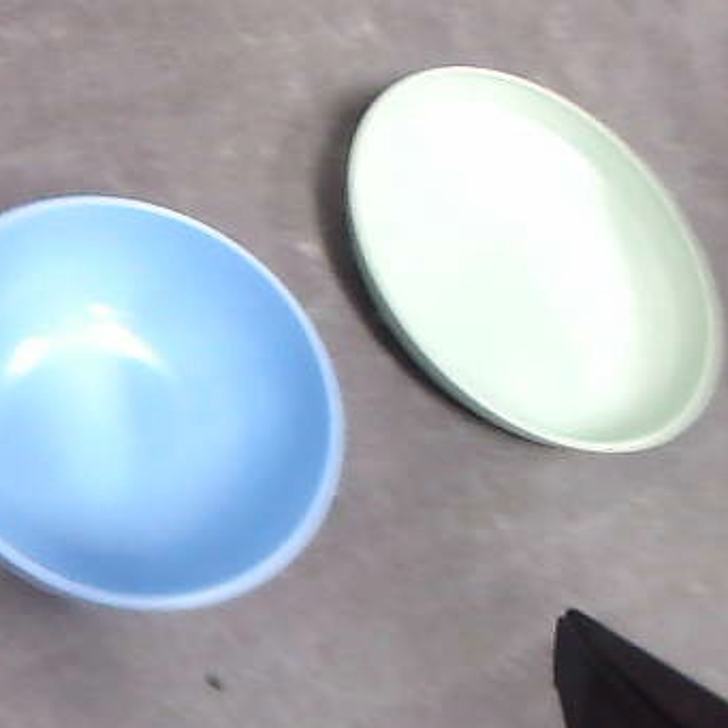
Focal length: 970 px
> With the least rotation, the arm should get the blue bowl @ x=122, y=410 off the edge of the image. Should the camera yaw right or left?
right
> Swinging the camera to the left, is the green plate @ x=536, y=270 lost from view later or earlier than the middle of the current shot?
earlier
